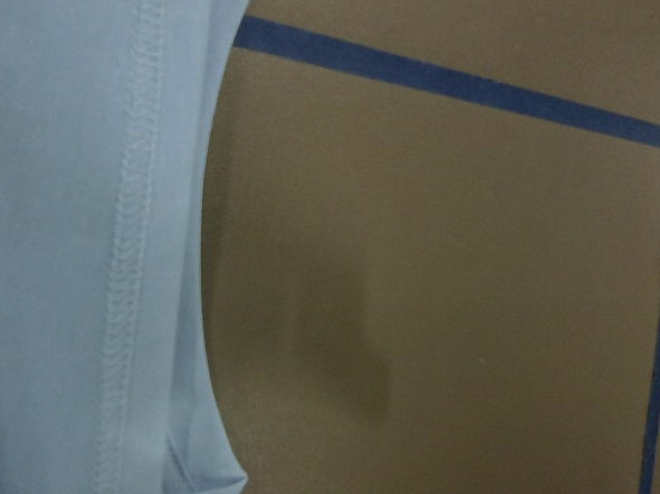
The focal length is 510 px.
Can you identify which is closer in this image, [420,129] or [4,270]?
[4,270]

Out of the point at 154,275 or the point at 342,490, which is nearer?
the point at 154,275

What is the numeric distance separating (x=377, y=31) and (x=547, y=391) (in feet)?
0.520

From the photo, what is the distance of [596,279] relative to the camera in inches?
8.81

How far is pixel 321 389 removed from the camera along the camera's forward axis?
16.8 centimetres

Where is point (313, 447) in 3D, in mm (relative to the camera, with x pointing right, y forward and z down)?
(-5, 168, 65)

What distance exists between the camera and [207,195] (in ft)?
0.481

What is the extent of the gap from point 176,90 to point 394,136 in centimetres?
7.3

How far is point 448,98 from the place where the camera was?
0.182 meters

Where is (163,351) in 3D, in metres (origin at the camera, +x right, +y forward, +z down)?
(-0.046, 0.142, 0.029)

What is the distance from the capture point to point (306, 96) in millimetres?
158

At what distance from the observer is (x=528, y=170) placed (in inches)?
7.92

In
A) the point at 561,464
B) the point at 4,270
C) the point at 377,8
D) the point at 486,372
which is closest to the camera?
the point at 4,270

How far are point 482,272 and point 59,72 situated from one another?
0.152 m

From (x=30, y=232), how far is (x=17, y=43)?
46 mm

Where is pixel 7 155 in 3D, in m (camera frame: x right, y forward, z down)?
(-0.078, 0.122, -0.022)

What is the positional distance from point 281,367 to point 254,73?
90mm

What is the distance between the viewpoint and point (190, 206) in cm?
14.4

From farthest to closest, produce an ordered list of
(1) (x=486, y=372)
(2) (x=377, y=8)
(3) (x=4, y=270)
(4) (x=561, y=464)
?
1. (4) (x=561, y=464)
2. (1) (x=486, y=372)
3. (2) (x=377, y=8)
4. (3) (x=4, y=270)

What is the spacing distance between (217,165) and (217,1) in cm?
4.5

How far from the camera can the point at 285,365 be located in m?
0.161

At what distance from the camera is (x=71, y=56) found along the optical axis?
4.97 inches
